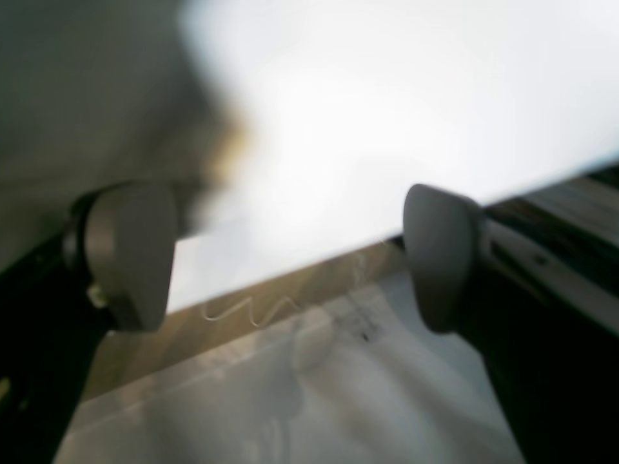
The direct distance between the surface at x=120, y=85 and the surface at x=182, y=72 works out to 25 mm.
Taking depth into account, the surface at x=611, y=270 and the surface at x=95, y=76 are 778 mm apart.
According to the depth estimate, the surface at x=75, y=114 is 125 mm from the camera.
